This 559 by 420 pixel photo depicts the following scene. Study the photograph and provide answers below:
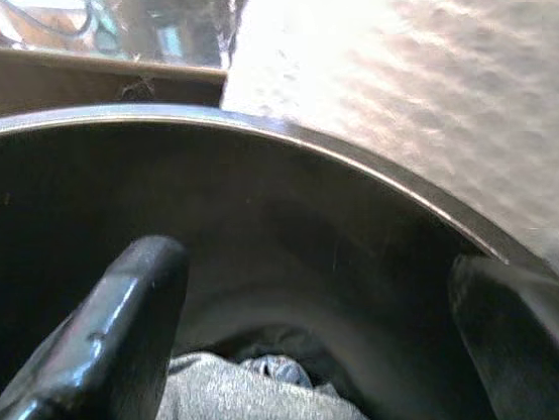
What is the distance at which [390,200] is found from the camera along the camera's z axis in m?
0.119

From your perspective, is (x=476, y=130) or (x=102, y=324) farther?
(x=476, y=130)

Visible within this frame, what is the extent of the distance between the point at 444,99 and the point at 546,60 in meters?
0.025

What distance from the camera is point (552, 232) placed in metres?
0.107

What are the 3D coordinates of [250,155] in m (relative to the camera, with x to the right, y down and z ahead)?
(-0.010, -0.018, 0.142)

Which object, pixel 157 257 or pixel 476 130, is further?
pixel 476 130

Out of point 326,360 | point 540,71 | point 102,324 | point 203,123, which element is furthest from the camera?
point 326,360

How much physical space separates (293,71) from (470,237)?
0.087 meters

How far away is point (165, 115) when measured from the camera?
14.5cm

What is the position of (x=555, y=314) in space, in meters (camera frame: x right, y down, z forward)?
(0.047, 0.018, 0.069)

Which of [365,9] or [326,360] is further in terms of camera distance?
[326,360]

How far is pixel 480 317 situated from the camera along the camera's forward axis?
0.093 meters

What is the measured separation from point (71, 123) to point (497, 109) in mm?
139

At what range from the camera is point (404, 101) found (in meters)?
0.120

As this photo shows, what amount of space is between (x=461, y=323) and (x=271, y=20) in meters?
0.117

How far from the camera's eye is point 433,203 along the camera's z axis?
10.5cm

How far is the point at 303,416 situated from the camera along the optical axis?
0.756 ft

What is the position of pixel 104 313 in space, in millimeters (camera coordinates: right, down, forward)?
(-28, 16, 65)

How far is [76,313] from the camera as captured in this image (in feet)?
0.226

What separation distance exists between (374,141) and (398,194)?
26 millimetres

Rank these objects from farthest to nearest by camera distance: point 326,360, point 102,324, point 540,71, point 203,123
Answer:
point 326,360, point 203,123, point 540,71, point 102,324

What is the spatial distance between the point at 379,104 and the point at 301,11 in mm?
40

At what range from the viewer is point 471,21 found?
0.320 feet
